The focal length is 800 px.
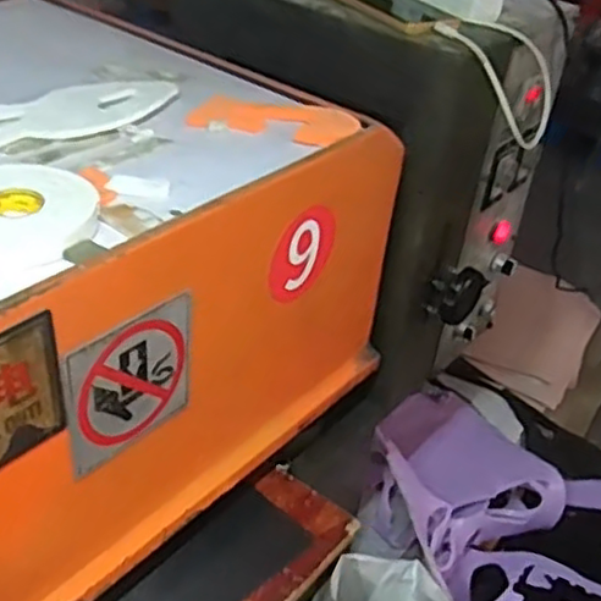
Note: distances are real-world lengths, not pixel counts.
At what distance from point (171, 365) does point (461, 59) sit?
40.6 cm

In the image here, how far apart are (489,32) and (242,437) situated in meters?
0.495

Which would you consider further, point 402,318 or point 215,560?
point 402,318

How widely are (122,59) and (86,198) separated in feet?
1.111

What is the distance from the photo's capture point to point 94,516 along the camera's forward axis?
68.3 centimetres

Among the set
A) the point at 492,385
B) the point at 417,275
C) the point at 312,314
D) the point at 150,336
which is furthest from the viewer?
the point at 492,385

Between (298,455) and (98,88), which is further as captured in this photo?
(298,455)

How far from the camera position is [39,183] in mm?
615

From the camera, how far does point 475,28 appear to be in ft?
2.830

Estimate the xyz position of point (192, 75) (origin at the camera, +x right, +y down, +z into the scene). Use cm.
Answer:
(-11.5, -23.9, 87.1)

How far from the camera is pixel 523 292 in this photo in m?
2.254

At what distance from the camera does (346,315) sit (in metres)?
0.899

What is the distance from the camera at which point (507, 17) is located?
912 mm

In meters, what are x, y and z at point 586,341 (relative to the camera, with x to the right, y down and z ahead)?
(0.763, 0.110, 2.132)

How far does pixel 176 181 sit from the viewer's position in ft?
2.243

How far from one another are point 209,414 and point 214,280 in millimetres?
160

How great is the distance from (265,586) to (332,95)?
1.698 feet

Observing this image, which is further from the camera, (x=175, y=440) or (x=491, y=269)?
(x=491, y=269)

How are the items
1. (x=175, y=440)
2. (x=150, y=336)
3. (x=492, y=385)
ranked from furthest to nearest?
(x=492, y=385)
(x=175, y=440)
(x=150, y=336)

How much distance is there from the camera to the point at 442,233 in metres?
0.941

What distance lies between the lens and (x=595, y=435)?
2.293 meters

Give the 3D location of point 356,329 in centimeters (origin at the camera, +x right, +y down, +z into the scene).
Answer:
(6.5, 3.4, 93.2)

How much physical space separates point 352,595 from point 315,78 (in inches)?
30.60
